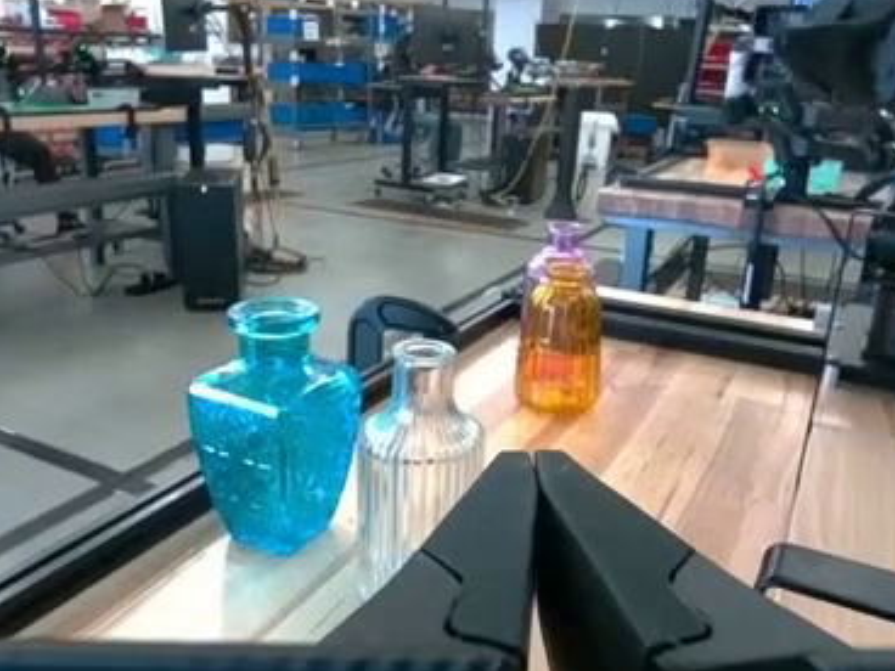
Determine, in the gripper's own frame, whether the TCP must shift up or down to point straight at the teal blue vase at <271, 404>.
down
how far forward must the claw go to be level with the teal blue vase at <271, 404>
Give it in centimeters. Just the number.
25.4
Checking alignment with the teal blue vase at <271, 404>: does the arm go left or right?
left
